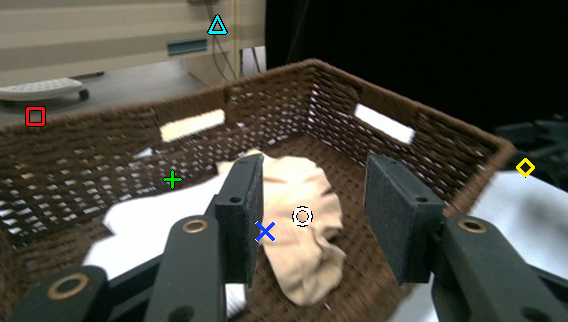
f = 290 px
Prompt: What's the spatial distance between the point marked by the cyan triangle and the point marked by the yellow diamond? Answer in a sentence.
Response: The point marked by the yellow diamond lies at a distance from the point marked by the cyan triangle of about 1530 mm.

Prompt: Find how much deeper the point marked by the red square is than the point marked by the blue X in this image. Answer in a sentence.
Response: The point marked by the red square sits deeper in the scene than the point marked by the blue X, by 1215 mm.

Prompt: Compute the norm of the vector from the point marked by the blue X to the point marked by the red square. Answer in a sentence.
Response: The point marked by the red square lies at a distance from the point marked by the blue X of about 1787 mm.

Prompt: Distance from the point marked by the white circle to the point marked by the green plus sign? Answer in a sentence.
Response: The distance separating the point marked by the green plus sign and the point marked by the white circle is roughly 161 mm.

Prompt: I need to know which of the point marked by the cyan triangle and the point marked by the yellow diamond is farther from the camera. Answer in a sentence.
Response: Between the point marked by the cyan triangle and the point marked by the yellow diamond, the greater distance from the camera belongs to the point marked by the cyan triangle.

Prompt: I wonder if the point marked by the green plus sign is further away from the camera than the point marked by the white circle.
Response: yes

